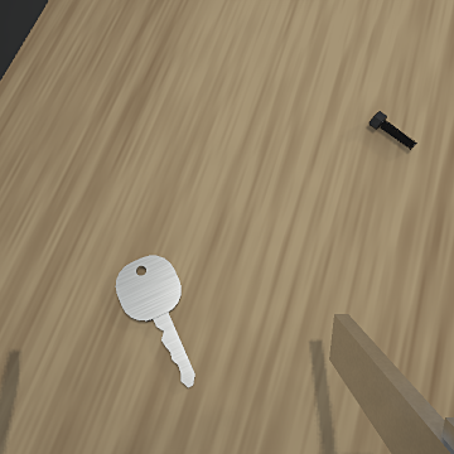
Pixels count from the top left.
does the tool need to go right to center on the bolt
yes

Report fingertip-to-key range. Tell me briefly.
Something like 2.8 cm.

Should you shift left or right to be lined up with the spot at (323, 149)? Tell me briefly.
The spot at (323, 149)? right.

